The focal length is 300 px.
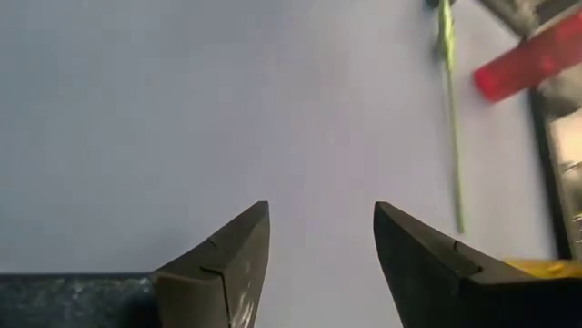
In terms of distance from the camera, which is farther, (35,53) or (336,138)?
(336,138)

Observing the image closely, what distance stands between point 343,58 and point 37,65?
220 mm

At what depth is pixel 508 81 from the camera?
1.192 ft

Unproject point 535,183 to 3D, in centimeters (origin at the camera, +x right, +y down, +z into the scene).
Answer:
(31.2, 2.3, 37.8)

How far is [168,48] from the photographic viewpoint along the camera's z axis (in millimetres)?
190

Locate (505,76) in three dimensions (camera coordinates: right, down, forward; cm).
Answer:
(26.2, -11.2, 36.3)

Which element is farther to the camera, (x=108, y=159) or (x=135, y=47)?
(x=135, y=47)

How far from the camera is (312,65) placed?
0.816 ft

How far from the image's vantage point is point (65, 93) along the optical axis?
0.15 meters

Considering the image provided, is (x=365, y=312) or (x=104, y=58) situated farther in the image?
(x=365, y=312)

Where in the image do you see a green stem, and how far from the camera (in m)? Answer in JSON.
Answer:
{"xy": [449, 108], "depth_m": 0.333}

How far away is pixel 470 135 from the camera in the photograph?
0.34 meters

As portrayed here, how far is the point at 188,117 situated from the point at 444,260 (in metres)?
0.16

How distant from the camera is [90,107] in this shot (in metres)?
0.16

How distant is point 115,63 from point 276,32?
12.5 centimetres

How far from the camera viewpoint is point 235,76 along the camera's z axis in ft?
0.69

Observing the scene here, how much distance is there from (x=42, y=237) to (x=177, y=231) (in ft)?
0.19

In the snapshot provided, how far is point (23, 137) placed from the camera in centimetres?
14.0
